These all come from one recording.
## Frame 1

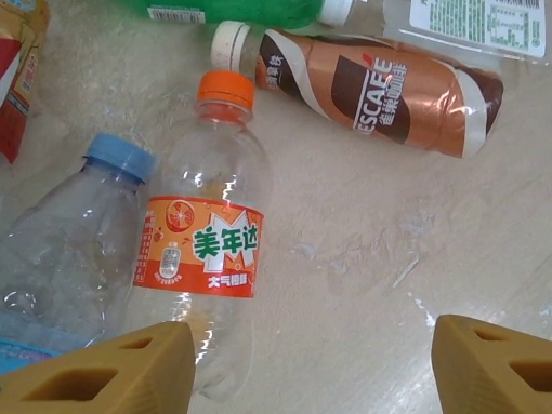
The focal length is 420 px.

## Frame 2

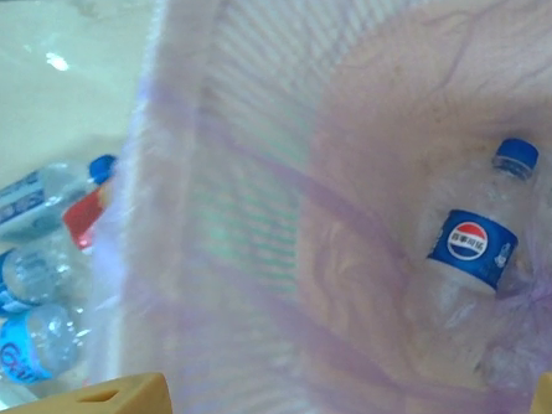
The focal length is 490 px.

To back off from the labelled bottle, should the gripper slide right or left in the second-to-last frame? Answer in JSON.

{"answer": "right"}

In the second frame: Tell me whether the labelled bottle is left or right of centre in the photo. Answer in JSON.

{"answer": "right"}

